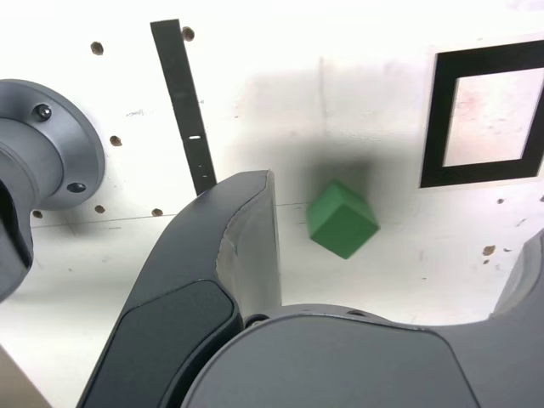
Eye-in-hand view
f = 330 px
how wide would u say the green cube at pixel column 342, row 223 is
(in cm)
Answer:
5.4 cm
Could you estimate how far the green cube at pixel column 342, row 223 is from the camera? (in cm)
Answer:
25.0 cm
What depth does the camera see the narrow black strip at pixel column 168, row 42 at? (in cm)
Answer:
22.3 cm
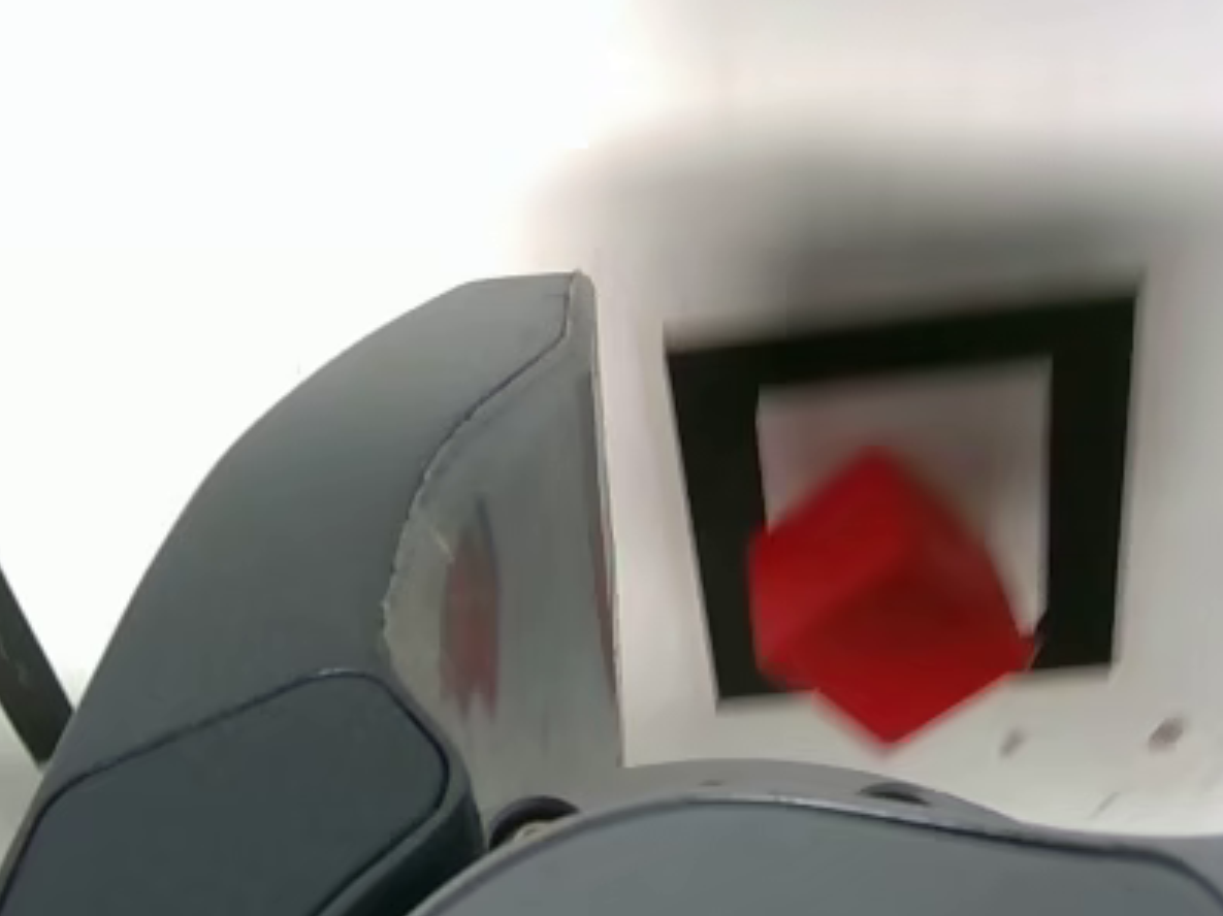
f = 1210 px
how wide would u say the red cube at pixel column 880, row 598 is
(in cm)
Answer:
5.1 cm
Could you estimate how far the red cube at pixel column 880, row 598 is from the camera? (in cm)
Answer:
23.7 cm
